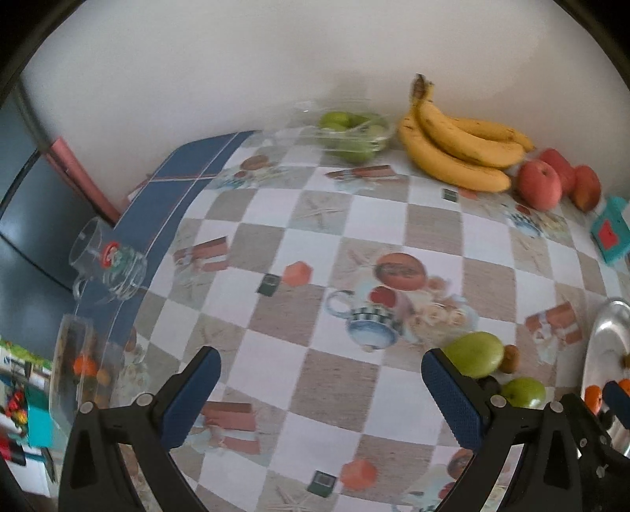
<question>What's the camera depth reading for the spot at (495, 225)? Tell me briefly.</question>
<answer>228 mm.</answer>
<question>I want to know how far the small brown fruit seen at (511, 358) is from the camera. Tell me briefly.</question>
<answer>About 149 mm.</answer>
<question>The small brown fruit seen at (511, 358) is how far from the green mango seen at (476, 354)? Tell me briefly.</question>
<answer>Close to 44 mm.</answer>
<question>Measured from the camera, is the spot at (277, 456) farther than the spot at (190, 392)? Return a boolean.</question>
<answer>True</answer>
